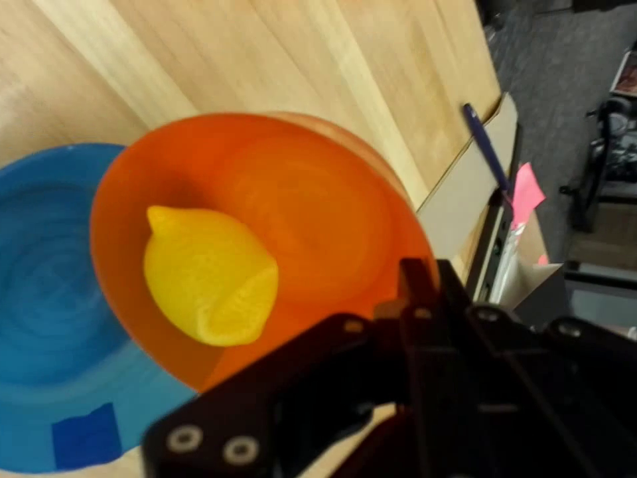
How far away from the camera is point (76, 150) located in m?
0.20

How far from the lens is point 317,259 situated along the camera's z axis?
0.646 ft

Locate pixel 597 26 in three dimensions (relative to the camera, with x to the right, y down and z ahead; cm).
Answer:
(233.6, -177.7, 396.9)

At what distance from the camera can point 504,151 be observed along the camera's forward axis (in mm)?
541

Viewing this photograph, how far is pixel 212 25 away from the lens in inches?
10.23

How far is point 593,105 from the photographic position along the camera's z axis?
410.0 cm

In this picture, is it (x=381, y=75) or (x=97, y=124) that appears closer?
(x=97, y=124)

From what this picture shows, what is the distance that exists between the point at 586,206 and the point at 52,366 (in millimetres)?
4329

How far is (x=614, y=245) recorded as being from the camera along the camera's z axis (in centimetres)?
360.3

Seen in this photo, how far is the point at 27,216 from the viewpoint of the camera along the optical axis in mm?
203

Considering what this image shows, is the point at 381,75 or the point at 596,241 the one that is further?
the point at 596,241

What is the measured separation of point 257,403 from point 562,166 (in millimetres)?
4037

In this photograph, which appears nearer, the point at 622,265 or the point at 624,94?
the point at 622,265

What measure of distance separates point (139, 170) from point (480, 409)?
0.431 feet

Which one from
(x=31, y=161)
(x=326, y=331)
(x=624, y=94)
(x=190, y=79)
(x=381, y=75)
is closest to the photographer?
(x=326, y=331)

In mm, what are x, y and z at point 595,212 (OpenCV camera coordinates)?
(2262, -214, 3870)

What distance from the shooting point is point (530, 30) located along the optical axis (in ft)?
9.77

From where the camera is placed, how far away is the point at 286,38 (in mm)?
297

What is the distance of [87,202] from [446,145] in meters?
0.33

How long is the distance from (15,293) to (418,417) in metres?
0.19

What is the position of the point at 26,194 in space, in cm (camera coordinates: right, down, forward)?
(-11.6, -1.8, 20.0)

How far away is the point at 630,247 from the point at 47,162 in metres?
4.12

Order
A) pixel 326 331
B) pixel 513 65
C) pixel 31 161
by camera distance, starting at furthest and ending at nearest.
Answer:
pixel 513 65 > pixel 31 161 > pixel 326 331
